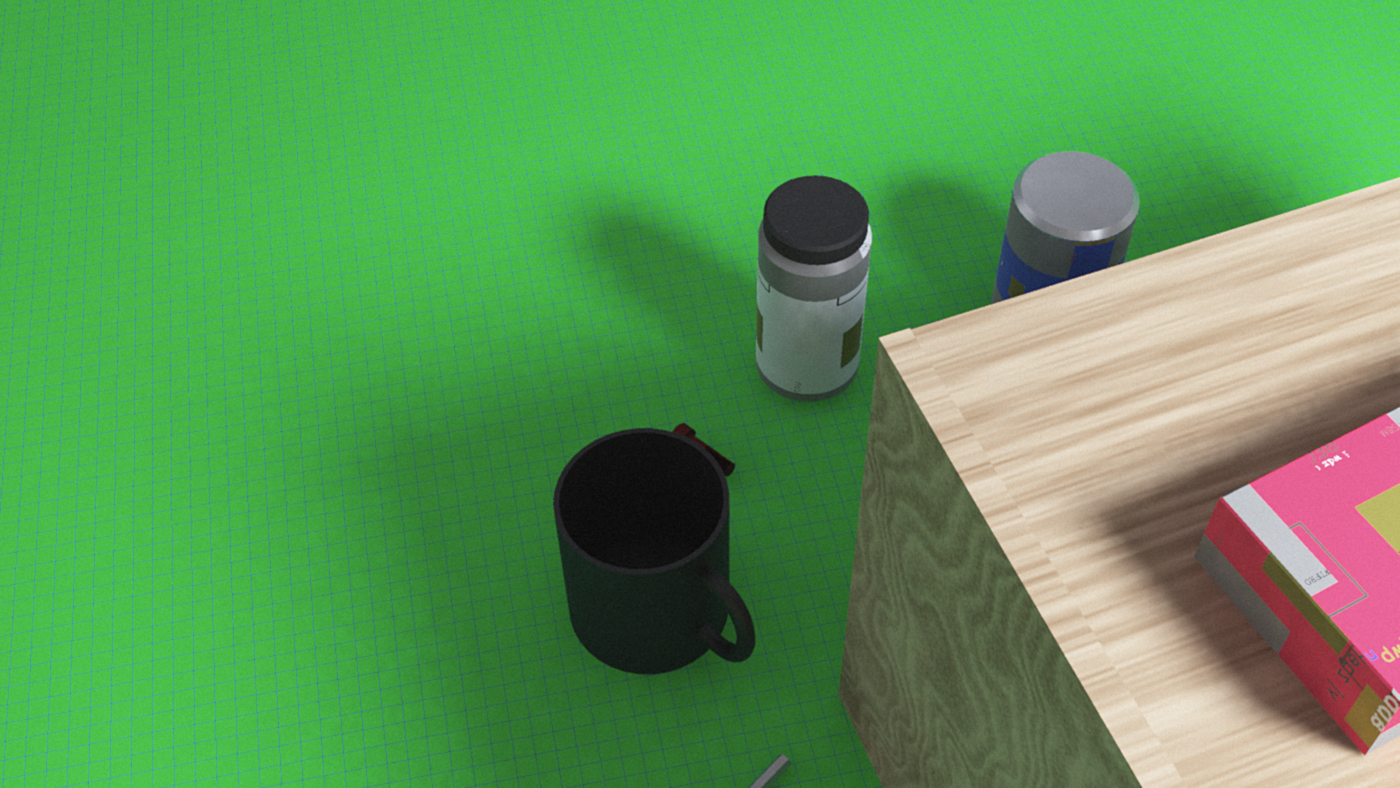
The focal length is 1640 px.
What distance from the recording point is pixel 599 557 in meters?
0.940

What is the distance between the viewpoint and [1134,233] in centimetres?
109.4

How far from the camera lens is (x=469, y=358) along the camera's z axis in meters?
1.036

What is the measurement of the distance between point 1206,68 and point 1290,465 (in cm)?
70.4

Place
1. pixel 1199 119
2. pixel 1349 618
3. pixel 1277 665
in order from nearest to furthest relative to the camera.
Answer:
pixel 1349 618
pixel 1277 665
pixel 1199 119

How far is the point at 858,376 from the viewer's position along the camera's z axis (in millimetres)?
1023

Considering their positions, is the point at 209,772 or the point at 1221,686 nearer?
the point at 1221,686

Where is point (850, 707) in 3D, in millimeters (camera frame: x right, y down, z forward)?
(80, 167, 872)

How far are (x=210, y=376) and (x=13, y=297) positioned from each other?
6.20 inches

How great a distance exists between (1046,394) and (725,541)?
26.1 centimetres

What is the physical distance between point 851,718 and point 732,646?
3.03 inches

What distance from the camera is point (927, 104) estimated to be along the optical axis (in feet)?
3.852

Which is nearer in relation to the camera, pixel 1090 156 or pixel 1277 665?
pixel 1277 665

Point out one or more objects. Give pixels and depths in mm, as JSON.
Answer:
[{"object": "can", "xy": [1064, 222], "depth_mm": 951}, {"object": "jar", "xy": [811, 287], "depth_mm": 921}]

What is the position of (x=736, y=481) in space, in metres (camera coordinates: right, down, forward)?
(0.022, 0.052, 0.976)

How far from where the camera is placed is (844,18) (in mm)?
1233

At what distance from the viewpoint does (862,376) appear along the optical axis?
102.3 centimetres

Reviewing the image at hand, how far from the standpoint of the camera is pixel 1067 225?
0.949 metres
